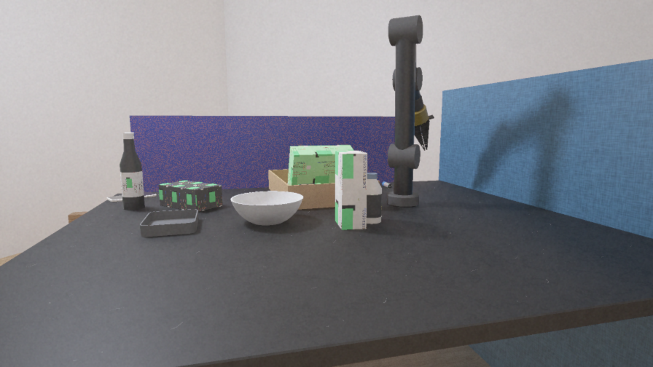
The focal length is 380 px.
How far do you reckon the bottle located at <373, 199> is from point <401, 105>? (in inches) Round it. approx. 13 inches
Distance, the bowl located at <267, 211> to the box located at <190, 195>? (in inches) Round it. approx. 13 inches
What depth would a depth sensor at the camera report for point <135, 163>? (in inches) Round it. approx. 45 inches
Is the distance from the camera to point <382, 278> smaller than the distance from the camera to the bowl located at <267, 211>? yep
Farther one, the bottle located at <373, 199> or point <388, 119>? point <388, 119>
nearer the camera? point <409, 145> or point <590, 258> point <590, 258>
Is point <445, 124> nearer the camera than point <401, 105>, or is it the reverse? point <401, 105>
